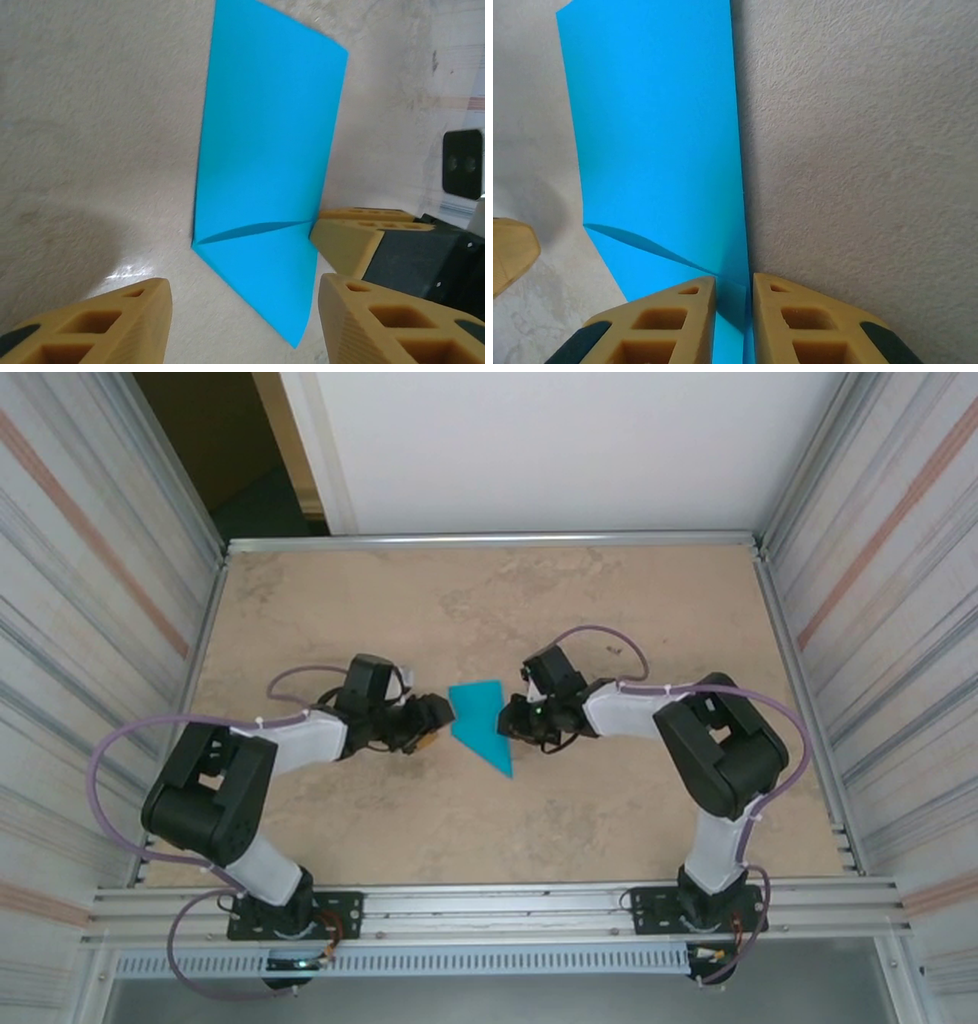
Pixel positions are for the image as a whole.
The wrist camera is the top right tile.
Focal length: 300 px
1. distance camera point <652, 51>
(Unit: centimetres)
10.0 centimetres
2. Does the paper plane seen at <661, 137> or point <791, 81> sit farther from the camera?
the paper plane seen at <661, 137>
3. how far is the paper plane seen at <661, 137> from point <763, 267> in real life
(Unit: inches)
2.2 inches
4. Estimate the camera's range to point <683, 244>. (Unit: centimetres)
10.8 centimetres
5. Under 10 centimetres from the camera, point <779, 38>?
yes
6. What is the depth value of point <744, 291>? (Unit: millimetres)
94 millimetres
